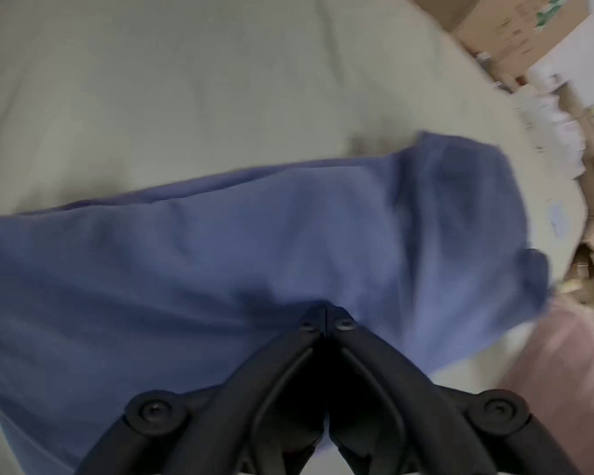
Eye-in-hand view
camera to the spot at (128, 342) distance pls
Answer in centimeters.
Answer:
10.3 cm
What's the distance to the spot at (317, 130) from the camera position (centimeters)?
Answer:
16.3 cm
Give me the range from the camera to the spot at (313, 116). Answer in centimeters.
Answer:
16.5 cm
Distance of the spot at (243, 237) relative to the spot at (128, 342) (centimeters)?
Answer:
8.3 cm
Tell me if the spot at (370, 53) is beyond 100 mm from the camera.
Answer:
yes
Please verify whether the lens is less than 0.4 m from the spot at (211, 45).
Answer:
yes
